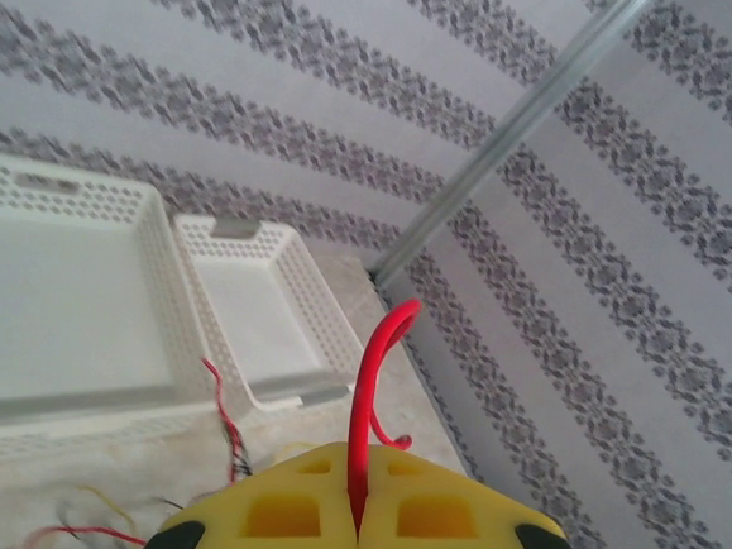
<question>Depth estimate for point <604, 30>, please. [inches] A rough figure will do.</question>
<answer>30 inches.</answer>
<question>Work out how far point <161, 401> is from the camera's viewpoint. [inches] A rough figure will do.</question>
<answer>22 inches.</answer>
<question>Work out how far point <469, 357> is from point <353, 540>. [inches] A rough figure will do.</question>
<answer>34 inches.</answer>
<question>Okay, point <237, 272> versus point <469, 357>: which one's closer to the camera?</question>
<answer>Point <237, 272>.</answer>
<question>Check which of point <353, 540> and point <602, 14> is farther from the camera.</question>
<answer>Point <602, 14>.</answer>
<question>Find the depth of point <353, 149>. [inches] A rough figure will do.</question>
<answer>31 inches.</answer>
